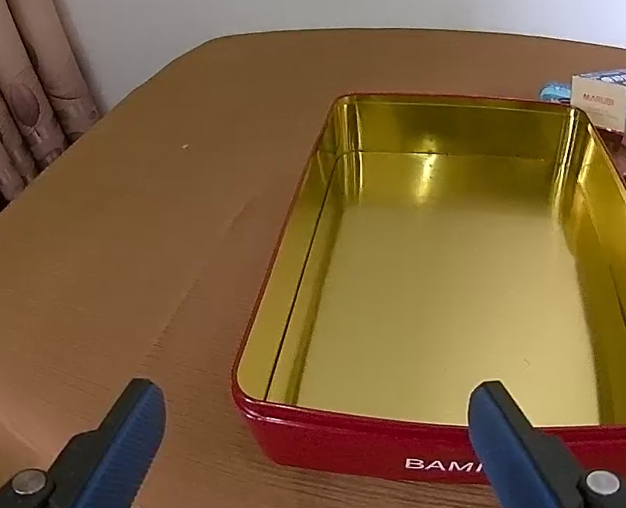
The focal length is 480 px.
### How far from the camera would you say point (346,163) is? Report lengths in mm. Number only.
353

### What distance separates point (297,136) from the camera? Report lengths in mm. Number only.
419

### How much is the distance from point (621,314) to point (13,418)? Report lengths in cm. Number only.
38.8

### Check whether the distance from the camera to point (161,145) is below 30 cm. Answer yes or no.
No.

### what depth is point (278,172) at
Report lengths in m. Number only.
0.383

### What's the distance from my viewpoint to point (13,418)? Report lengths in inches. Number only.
10.4

